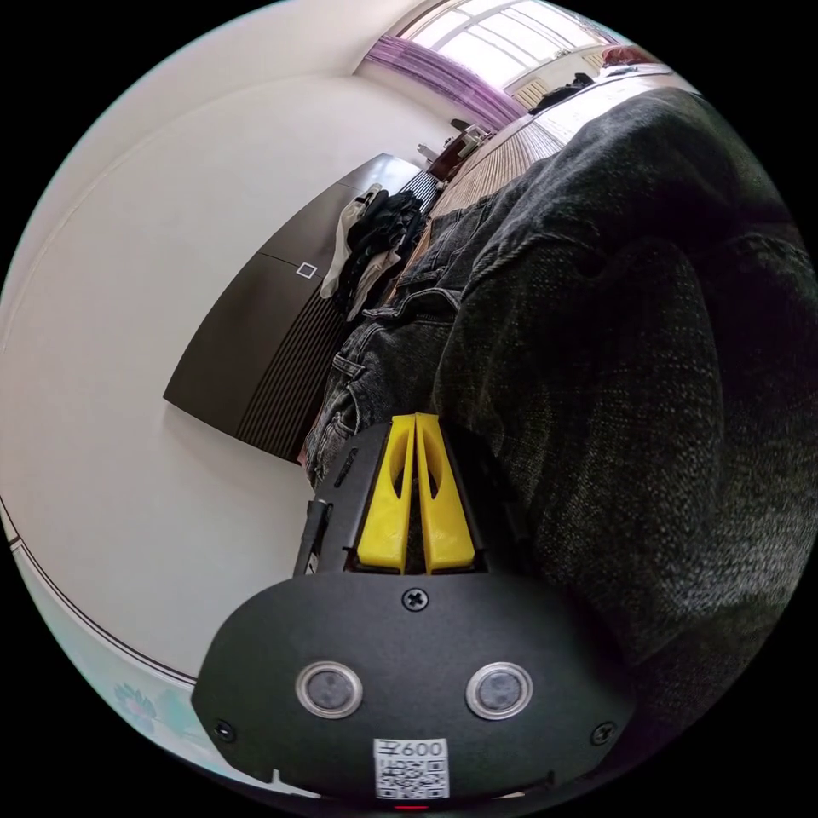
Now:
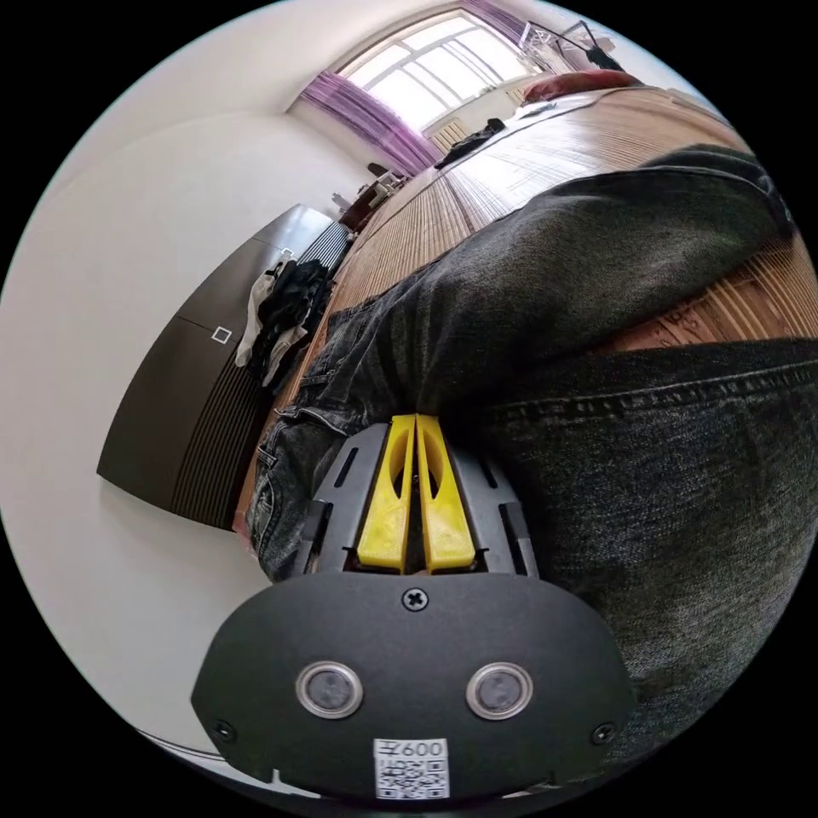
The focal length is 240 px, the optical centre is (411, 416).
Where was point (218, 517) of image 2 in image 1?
[285, 449]
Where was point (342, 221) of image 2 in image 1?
[430, 172]
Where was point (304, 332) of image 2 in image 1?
[397, 259]
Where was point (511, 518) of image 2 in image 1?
on the gripper
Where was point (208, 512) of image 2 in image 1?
[275, 443]
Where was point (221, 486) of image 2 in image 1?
[293, 417]
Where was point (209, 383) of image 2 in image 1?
[291, 315]
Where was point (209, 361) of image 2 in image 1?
[292, 296]
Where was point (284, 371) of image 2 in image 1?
[372, 304]
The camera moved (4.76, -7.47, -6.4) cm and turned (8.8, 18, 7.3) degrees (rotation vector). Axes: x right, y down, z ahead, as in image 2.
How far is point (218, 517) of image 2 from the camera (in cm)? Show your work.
Match in image 1: (285, 449)
Lens distortion: too large to triangulate
Depth by eye ~ 68.6 cm
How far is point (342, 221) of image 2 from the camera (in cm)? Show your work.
Match in image 1: (430, 172)
Lens distortion: too large to triangulate
Depth by eye ~ 177.3 cm
